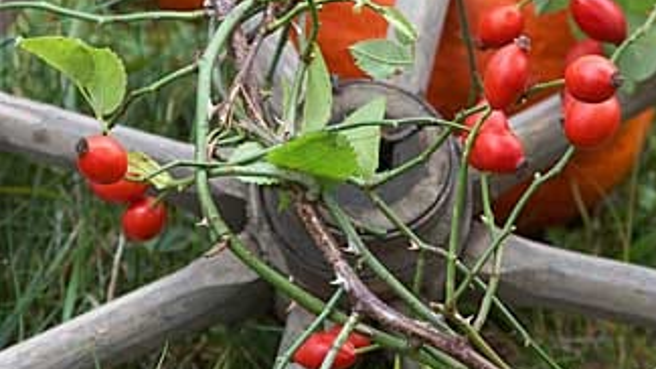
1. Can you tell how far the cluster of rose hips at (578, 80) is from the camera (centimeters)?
72.0 cm
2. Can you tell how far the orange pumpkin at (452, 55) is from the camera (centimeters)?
90.6 cm
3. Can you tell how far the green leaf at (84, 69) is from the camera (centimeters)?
71.5 cm
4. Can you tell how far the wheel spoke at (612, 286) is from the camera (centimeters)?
84.8 cm
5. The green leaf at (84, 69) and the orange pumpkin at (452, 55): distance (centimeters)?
21.9 cm
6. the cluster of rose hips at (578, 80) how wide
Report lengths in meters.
0.049 m
